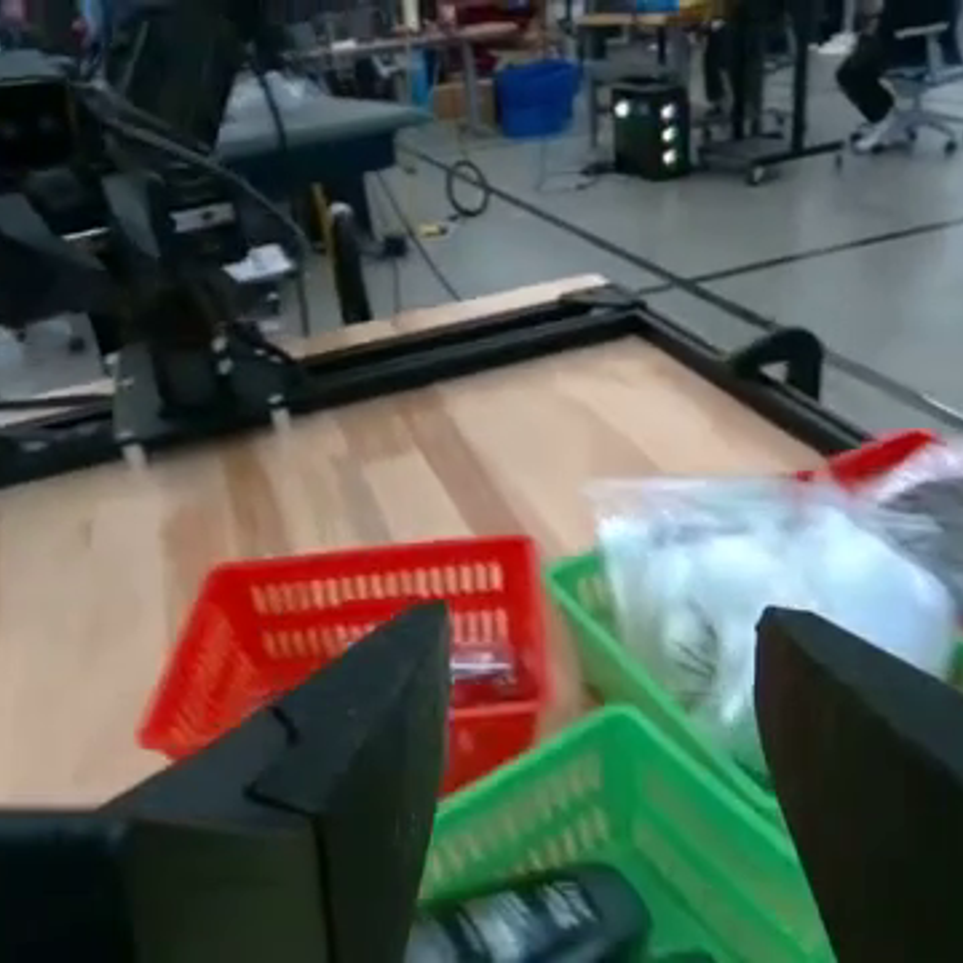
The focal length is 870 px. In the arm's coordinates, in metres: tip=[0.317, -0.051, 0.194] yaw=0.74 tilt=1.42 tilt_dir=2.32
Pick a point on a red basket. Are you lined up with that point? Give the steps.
Red basket: at (284, 611)
Going straight down, the gripper lands: below the image
Offset right in the image ≈ -0.140 m
Offset up in the image ≈ 0.244 m
Image right, in the arm's axes = (cos(yaw), sin(yaw)) = (cos(0.74), sin(0.74)) = (0.738, 0.674)
Image up, in the arm's axes = (-sin(yaw), cos(yaw)) = (-0.674, 0.738)
Move = offset right × image right + offset up × image up = -0.140 × (0.738, 0.674) + 0.244 × (-0.674, 0.738) = (-0.268, 0.086) m
Target = tip + move = (0.317, -0.051) + (-0.268, 0.086) = (0.049, 0.035) m
Length of the move = √((-0.268)² + 0.086²) = 0.281 m
Lined up (within 0.02 m)? 0.281 ≥ 0.02, so no
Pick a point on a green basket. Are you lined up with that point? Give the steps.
Green basket: at (605, 798)
Going straight down, the gripper lands: below the image
Offset right in the image ≈ 0.002 m
Offset up in the image ≈ 0.130 m
Image right, in the arm's axes = (cos(yaw), sin(yaw)) = (cos(0.74), sin(0.74)) = (0.738, 0.674)
Image up, in the arm's axes = (-sin(yaw), cos(yaw)) = (-0.674, 0.738)
Move = offset right × image right + offset up × image up = 0.002 × (0.738, 0.674) + 0.130 × (-0.674, 0.738) = (-0.086, 0.097) m
Target = tip + move = (0.317, -0.051) + (-0.086, 0.097) = (0.231, 0.046) m
Length of the move = √((-0.086)² + 0.097²) = 0.130 m
Lined up (within 0.02 m)? 0.130 ≥ 0.02, so no
